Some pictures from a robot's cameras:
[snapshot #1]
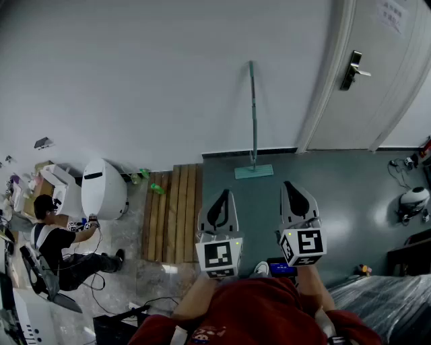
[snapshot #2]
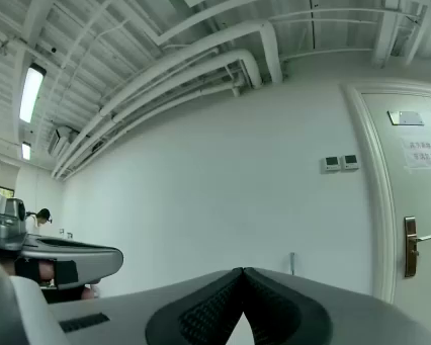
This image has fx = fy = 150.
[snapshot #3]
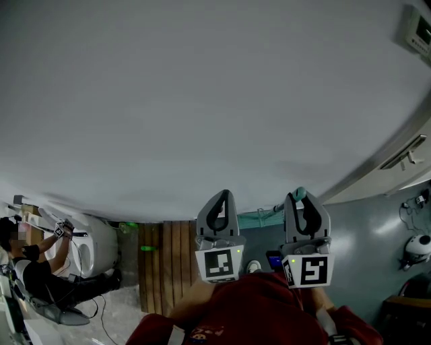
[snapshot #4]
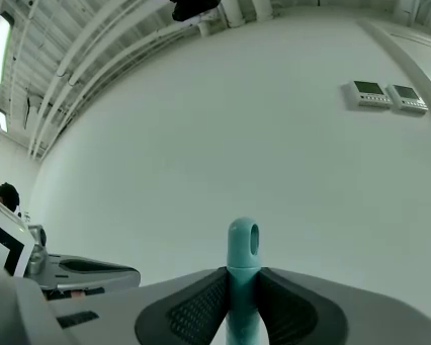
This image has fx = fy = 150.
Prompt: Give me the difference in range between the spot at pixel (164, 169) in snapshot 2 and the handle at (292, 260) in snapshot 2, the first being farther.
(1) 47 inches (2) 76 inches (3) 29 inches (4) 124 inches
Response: 3

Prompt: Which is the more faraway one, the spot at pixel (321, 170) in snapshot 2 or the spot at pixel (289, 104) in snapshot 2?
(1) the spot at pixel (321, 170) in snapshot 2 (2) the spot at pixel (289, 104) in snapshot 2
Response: 2

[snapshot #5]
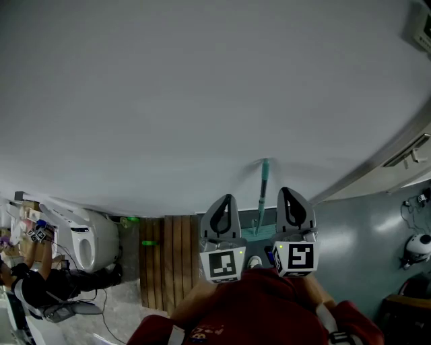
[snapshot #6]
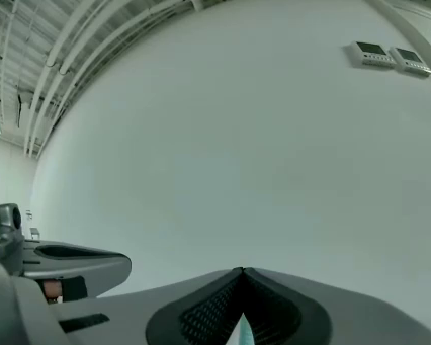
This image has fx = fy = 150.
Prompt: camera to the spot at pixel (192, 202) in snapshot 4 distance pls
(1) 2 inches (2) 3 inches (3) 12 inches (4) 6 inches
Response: 3

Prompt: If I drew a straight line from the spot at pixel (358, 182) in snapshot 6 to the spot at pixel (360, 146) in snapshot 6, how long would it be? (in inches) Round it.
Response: 2 inches.

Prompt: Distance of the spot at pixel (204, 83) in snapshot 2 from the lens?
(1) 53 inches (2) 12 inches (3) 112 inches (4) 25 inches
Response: 1

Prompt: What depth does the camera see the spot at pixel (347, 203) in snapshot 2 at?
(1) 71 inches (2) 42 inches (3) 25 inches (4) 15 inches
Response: 3

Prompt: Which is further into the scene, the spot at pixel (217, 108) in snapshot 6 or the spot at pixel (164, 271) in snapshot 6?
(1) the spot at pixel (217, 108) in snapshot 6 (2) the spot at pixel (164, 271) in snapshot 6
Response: 1

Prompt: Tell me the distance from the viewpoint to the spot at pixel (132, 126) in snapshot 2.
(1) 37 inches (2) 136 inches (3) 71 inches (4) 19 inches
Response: 3

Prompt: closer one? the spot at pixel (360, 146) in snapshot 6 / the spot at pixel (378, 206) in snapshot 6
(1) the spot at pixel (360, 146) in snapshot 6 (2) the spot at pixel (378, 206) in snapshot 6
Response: 2

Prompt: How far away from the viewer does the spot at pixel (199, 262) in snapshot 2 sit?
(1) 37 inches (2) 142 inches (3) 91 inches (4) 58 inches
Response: 1

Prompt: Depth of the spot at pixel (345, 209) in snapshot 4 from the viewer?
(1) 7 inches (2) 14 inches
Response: 1

